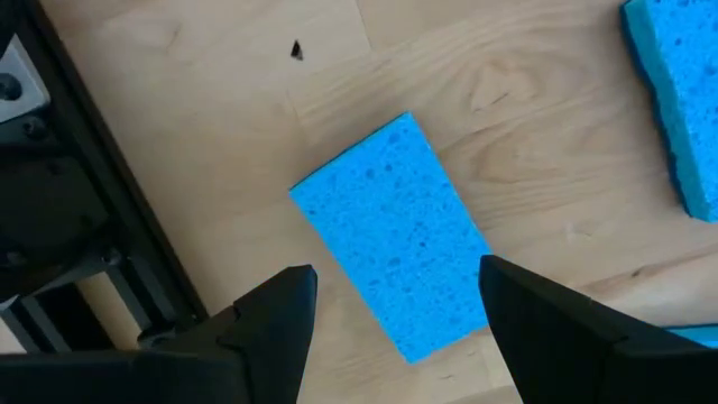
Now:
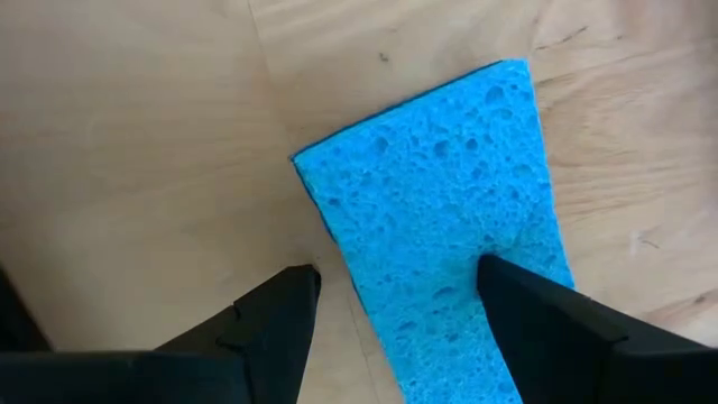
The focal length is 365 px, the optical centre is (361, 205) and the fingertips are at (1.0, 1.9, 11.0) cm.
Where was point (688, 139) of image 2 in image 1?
[603, 157]
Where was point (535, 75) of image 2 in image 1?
[475, 127]
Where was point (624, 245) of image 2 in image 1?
[561, 234]
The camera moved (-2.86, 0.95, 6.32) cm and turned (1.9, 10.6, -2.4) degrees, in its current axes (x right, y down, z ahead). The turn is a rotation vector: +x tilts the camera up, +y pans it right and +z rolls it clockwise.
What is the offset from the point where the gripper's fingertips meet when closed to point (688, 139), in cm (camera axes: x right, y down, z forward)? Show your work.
Match in image 1: (603, 157)
Lens distortion: small
With the camera's turn undone = (603, 157) rotated by (-1.9, -10.6, 2.4) degrees = (516, 181)
Parallax in x = 516 - 688 = -172 px
Pixels from centre = 516 - 361 = 155 px
Depth = (focal length * move right - pixels from centre * move ahead) / parallax = (365 * (-2.86) - 155 * 6.32) / (-172) = (-1043.9 - 979.6) / (-172) = -2023.5 / (-172) = 11.8 cm
Right of the camera = (x - centre x) * depth / focal length = (688 - 361) * 11.8 / 365 = 10.6 cm
Down from the camera = (y - centre y) * depth / focal length = (139 - 205) * 11.8 / 365 = -2.1 cm
Offset = (right, down, depth) - fingertips = (10.6, -2.1, 11.8) - (1.0, 1.9, 11.0) = (9.6, -4.0, 0.8) cm
Would the fingertips close on that exact spot? no
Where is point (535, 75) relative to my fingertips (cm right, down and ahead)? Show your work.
Match in image 1: (475, 127)
Lens distortion: small
With the camera's turn undone = (475, 127) rotated by (-1.9, -10.6, 2.4) degrees = (406, 146)
Parallax in x = 406 - 535 = -129 px
Pixels from centre = 406 - 361 = 45 px
Depth = (focal length * move right - pixels from centre * move ahead) / parallax = (365 * (-2.86) - 45 * 6.32) / (-129) = (-1043.9 - 284.4) / (-129) = -1328.3 / (-129) = 10.3 cm
Right of the camera = (x - centre x) * depth / focal length = (535 - 361) * 10.3 / 365 = 4.9 cm
Down from the camera = (y - centre y) * depth / focal length = (75 - 205) * 10.3 / 365 = -3.7 cm
Offset = (right, down, depth) - fingertips = (4.9, -3.7, 10.3) - (1.0, 1.9, 11.0) = (3.9, -5.6, -0.7) cm
Would the fingertips close on that exact spot? no
